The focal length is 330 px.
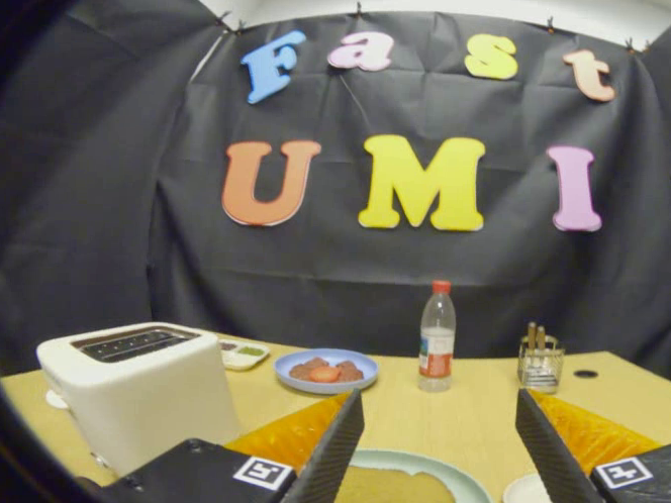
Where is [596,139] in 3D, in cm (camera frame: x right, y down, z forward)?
(79.0, -42.9, 72.7)

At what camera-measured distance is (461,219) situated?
2.817ft

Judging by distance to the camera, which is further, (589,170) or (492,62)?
(492,62)

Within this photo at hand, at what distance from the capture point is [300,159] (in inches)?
38.37

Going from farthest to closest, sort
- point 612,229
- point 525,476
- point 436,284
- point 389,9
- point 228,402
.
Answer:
point 389,9 > point 612,229 > point 436,284 > point 228,402 > point 525,476

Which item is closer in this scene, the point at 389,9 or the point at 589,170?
the point at 589,170

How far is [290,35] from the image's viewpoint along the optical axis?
1.023 m

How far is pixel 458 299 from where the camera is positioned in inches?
32.99

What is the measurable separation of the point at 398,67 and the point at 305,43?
413mm

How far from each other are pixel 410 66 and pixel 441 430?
3.787ft

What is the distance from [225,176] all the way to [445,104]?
74.7cm

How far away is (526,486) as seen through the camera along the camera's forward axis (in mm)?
205

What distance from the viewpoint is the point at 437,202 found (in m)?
0.881

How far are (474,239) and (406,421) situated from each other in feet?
2.022

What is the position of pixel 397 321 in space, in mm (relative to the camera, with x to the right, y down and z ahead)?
(164, 222, 869)

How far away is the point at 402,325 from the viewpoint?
866 mm

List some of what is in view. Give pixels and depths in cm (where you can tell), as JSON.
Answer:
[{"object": "wooden table", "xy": [454, 415], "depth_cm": 42.4}, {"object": "red cap", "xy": [442, 287], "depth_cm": 55.1}, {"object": "small dish", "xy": [243, 354], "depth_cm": 70.5}, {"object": "wire holder", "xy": [540, 364]}, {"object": "white toaster", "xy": [138, 391]}]

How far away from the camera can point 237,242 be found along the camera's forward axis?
97.0 cm
